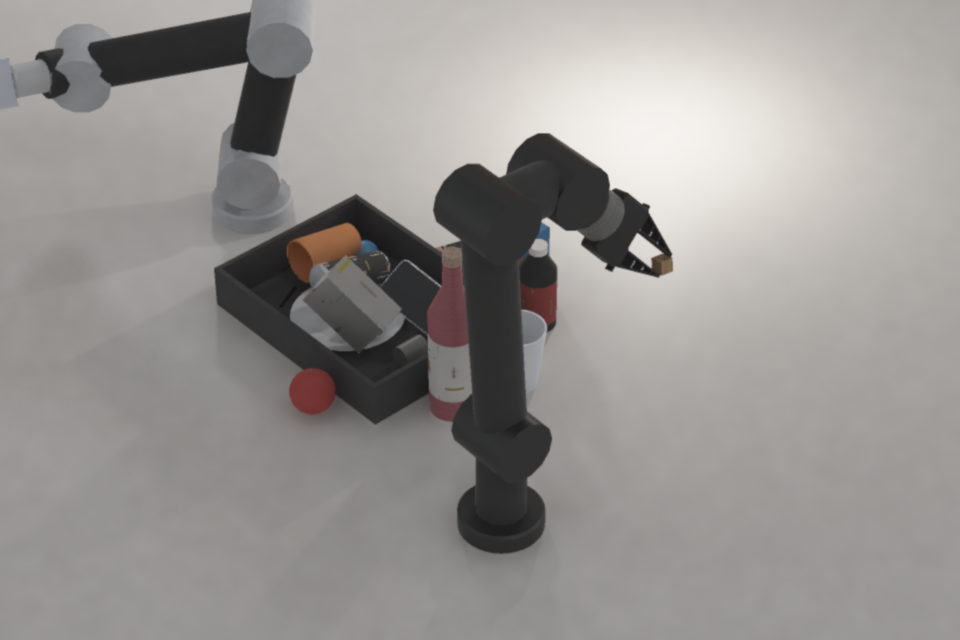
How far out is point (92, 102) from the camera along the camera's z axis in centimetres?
426.3

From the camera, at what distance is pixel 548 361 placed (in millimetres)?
4011

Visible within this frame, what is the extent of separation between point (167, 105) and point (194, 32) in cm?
45.4

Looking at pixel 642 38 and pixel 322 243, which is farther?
pixel 642 38

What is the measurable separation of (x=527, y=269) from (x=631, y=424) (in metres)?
0.306

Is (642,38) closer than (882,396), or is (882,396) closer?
(882,396)

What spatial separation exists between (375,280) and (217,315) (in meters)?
0.263

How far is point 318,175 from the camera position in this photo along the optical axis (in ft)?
14.438

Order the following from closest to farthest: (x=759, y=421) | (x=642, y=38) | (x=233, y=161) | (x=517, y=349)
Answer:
(x=517, y=349) → (x=759, y=421) → (x=233, y=161) → (x=642, y=38)

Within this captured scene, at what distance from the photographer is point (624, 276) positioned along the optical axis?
13.712 ft

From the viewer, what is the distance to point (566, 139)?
4.483 m

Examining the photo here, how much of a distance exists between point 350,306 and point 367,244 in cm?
25.5

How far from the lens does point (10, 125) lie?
4.520 meters

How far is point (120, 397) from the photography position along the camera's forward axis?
3.946 meters

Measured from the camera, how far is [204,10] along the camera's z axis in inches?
189.56

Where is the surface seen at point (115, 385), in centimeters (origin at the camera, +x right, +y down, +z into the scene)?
(-57.3, 10.3, 396.8)

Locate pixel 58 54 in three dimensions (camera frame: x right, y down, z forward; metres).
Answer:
(-0.707, -0.445, 4.235)

